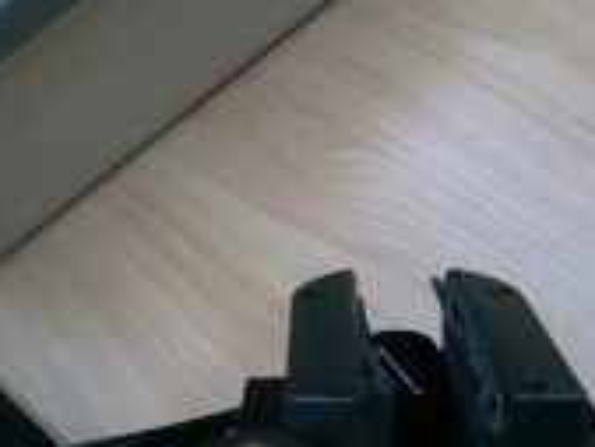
The depth of pixel 385,124 is 27.8 cm.
From the camera's viewpoint, the closer of pixel 248,227 and pixel 579,431 is pixel 579,431.
From the lens, pixel 448,177 is about 26.0 cm away.
The camera's distance to pixel 536,241 comes out to 24.1 cm.
Pixel 589,40 lies at roughly 27.6 cm from the camera.
The distance between the lens and pixel 241,227 is 27.0 cm.
